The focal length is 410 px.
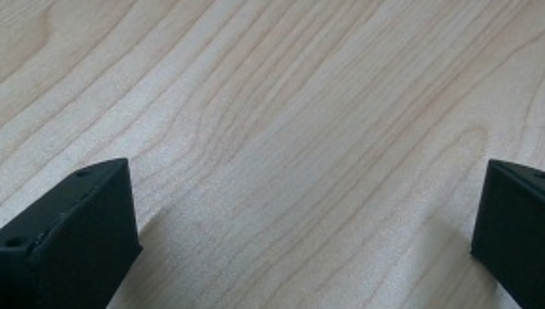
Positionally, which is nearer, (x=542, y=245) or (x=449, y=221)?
(x=542, y=245)

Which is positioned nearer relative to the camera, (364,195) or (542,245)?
(542,245)

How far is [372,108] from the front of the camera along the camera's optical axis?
0.399 feet

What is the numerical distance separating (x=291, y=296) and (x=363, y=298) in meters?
0.02

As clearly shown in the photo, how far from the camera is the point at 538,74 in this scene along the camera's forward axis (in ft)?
0.42

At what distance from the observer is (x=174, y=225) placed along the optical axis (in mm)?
104

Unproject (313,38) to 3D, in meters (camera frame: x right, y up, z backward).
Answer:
(0.013, 0.037, -0.134)

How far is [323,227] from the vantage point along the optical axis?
104 mm

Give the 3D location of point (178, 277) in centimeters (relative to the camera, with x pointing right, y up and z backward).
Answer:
(-2.3, -3.0, -9.7)

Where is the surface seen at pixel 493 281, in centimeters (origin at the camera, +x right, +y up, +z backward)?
(5.4, -3.1, -9.7)

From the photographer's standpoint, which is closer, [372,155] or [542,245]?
[542,245]

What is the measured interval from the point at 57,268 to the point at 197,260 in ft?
0.13

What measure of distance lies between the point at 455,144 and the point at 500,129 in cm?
1.5

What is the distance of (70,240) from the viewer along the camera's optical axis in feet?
0.22

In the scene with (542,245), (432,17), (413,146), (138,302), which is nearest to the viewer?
(542,245)

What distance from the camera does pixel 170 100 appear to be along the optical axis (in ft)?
0.40

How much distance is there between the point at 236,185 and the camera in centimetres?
10.9

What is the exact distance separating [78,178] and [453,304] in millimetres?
89

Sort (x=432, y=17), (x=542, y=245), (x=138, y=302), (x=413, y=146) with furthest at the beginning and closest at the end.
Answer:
(x=432, y=17) > (x=413, y=146) > (x=138, y=302) > (x=542, y=245)

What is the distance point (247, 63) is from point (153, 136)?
0.122ft

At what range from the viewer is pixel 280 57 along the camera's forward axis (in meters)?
0.13

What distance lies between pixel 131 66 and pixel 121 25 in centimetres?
1.8

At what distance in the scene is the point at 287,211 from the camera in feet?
0.35
